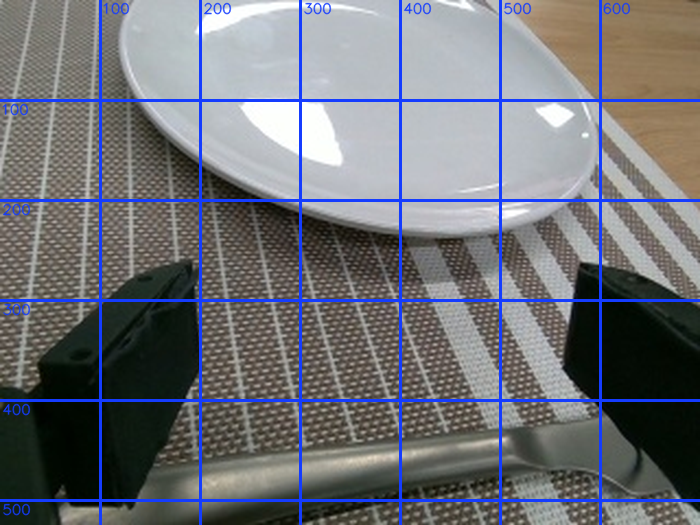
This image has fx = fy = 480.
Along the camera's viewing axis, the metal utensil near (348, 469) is 11.1 cm out.
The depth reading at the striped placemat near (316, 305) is 14.2 cm.
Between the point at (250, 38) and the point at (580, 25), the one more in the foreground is the point at (250, 38).
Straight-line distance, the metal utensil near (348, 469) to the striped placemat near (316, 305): 4.8 cm.
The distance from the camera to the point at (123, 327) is 6.5 cm.
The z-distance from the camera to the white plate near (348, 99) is 20.7 cm.
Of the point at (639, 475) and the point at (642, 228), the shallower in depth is the point at (639, 475).
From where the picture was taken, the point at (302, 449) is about 11.4 cm away.
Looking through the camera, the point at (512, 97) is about 23.2 cm away.
